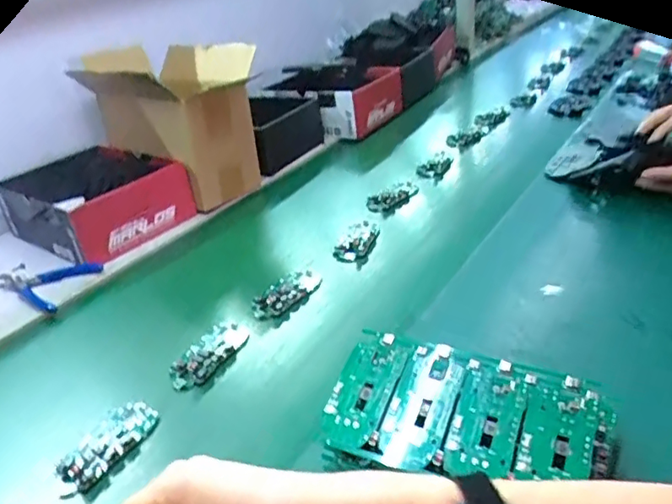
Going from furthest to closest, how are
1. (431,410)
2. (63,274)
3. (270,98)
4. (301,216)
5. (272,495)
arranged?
1. (270,98)
2. (301,216)
3. (63,274)
4. (431,410)
5. (272,495)

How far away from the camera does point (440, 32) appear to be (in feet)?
4.145

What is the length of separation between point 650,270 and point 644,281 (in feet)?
0.085

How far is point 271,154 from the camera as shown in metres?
1.008

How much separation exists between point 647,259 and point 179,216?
666mm

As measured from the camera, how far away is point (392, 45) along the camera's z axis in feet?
3.980

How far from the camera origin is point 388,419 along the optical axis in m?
0.430

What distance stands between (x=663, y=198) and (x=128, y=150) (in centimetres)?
75.1

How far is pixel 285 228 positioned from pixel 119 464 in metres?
0.482

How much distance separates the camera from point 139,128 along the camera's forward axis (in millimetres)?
837

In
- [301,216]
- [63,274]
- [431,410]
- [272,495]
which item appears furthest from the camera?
[301,216]

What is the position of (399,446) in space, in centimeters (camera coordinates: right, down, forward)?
(4.6, 13.9, 41.2)

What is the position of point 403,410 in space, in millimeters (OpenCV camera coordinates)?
(51, 120, 433)

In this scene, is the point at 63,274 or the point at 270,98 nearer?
the point at 63,274

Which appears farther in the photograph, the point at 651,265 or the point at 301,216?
the point at 301,216

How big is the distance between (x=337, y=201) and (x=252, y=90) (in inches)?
12.07

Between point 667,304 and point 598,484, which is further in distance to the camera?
point 667,304

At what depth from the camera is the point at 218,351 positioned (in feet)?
1.929

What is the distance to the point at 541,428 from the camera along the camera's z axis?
1.323ft

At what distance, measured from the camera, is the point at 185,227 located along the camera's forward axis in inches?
33.09

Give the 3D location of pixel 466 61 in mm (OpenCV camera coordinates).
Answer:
(300, -438, 1315)

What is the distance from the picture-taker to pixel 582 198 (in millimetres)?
814

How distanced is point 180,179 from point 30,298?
0.251m
